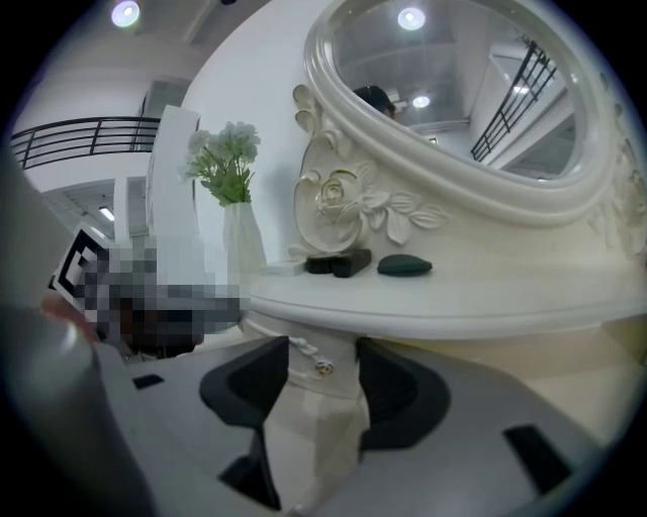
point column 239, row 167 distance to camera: 0.216 m.
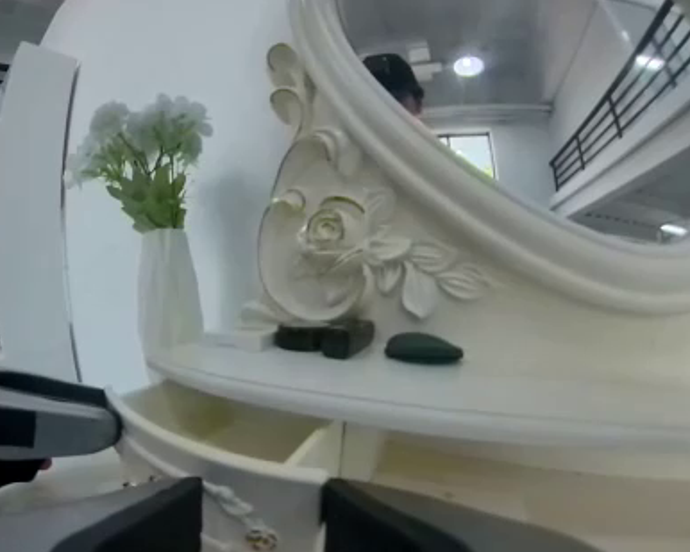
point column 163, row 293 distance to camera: 0.223 m.
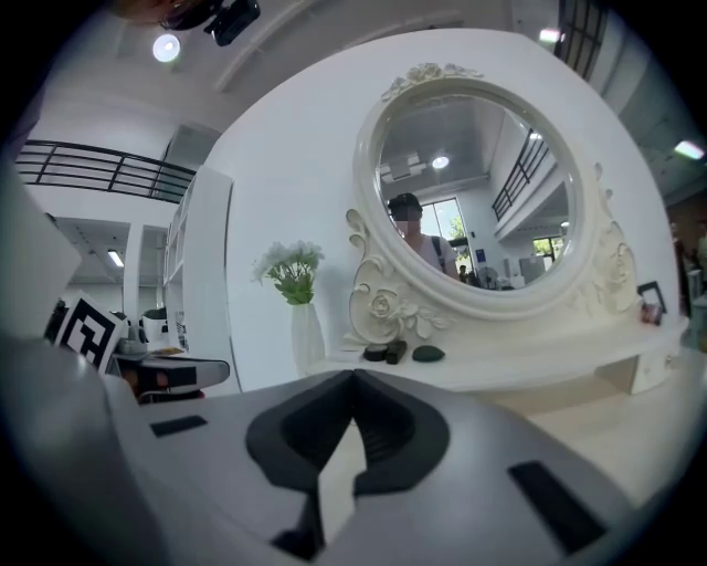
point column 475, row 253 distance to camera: 0.276 m.
